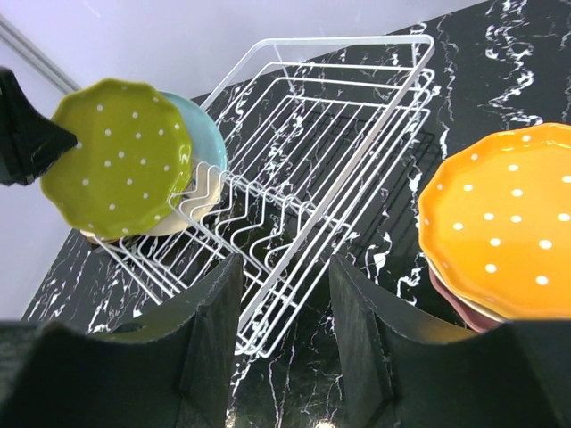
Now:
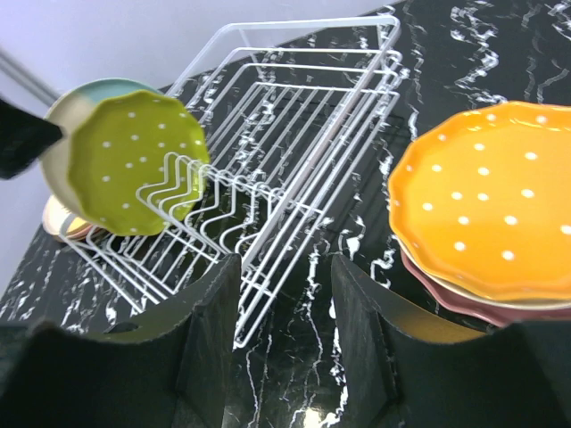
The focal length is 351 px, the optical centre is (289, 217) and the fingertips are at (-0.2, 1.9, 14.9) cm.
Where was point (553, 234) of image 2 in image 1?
out of view
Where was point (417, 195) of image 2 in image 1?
[447, 214]
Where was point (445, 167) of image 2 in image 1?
[477, 187]
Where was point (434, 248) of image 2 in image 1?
[464, 269]
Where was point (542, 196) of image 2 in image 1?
out of view
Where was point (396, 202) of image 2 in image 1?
[425, 221]
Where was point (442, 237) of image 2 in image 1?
[473, 258]
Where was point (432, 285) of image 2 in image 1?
[461, 306]
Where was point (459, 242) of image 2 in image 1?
[490, 264]
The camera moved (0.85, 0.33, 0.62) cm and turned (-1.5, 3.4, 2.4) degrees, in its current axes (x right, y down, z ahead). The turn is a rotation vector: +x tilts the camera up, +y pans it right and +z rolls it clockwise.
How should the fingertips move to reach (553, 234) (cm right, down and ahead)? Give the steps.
Match in image 1: out of view, so can't triangulate
Estimated depth ~ 27.0 cm
Right of the camera ~ 20.7 cm
Down from the camera ~ 1.3 cm
From the fingertips = (right, down, depth) - fingertips = (20.7, 1.3, 27.0) - (-0.2, 1.9, 14.9) = (20.9, -0.6, 12.1) cm
Would closing now pinch that exact spot? no
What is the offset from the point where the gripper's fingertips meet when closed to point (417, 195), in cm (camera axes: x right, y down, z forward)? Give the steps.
Match in image 1: (447, 214)
Lens distortion: small
Corrected for the turn = (447, 214) rotated by (1.5, -3.4, -2.4) degrees = (422, 199)
Disparity in x = 422 - 417 = 5 px, too small to triangulate
Estimated depth ~ 33.8 cm
Right of the camera = (x - centre x) * depth / focal length = (417 - 289) * 33.8 / 351 = 12.3 cm
Down from the camera = (y - centre y) * depth / focal length = (195 - 217) * 33.8 / 351 = -2.1 cm
From the fingertips = (right, down, depth) - fingertips = (12.3, -2.1, 33.8) - (-0.2, 1.9, 14.9) = (12.5, -4.0, 18.9) cm
Would closing now pinch that exact spot? no
